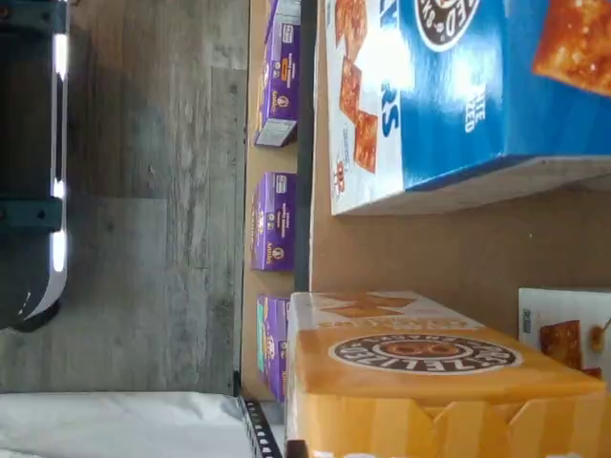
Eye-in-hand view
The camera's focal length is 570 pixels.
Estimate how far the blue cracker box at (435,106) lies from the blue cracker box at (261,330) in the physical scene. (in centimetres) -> roughly 77.1 centimeters
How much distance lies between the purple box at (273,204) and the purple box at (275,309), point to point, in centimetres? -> roughly 14.7 centimeters
